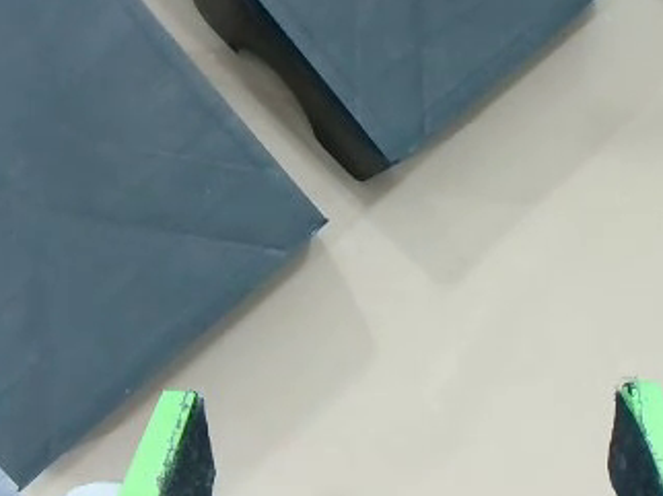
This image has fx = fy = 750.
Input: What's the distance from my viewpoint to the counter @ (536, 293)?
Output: From the viewpoint of this photo, the counter @ (536, 293) is 17 in away.
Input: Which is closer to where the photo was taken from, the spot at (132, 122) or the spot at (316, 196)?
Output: Depth-wise, of the spot at (132, 122) and the spot at (316, 196), the nearer is the spot at (132, 122).
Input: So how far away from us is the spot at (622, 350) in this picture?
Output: The z-distance from the camera to the spot at (622, 350) is 17 in.
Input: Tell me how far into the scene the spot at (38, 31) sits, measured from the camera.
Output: From the lens, the spot at (38, 31) is about 14 in away.
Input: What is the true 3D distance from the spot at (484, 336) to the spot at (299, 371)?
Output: The segment joining the spot at (484, 336) and the spot at (299, 371) has a length of 4 in.
